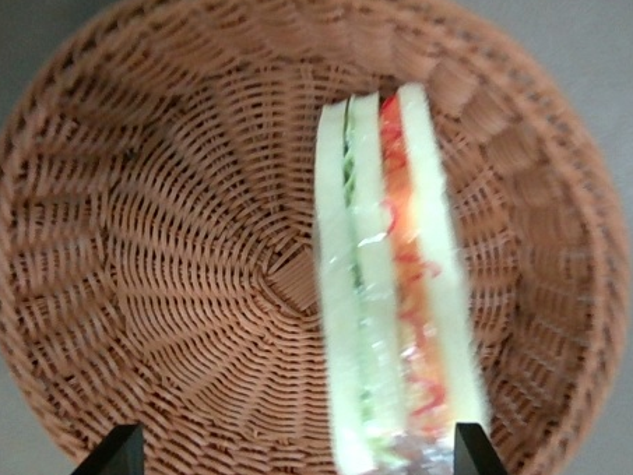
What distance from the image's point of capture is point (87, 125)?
254 millimetres

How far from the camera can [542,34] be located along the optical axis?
0.242 meters

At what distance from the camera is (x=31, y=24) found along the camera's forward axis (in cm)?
28.2

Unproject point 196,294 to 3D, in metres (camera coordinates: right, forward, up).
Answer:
(-0.062, 0.294, -0.029)

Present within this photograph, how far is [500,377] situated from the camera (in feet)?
0.908

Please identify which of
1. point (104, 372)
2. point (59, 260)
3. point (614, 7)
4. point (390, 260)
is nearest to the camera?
point (390, 260)

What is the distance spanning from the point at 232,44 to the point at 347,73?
0.053m

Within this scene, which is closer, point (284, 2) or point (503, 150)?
point (284, 2)

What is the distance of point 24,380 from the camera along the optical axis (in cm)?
28.2

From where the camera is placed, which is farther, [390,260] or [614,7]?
[614,7]

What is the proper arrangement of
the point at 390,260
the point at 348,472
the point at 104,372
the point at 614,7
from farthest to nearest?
the point at 104,372
the point at 614,7
the point at 390,260
the point at 348,472

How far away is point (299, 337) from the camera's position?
292mm

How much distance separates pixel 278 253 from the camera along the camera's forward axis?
0.280 metres

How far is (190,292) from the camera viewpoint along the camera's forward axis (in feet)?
0.966

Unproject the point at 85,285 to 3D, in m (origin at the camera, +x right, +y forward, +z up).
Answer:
(-0.120, 0.298, -0.025)

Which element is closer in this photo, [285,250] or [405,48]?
[405,48]

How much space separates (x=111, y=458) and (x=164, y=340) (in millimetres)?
191

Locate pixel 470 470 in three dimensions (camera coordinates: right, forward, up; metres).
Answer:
(0.034, 0.120, -0.052)

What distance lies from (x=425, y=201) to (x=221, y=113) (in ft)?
0.383

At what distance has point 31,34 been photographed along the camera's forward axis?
28.3 cm

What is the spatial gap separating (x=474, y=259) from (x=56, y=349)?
0.215 m

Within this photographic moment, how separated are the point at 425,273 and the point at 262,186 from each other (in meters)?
0.108

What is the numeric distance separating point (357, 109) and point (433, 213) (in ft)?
0.205
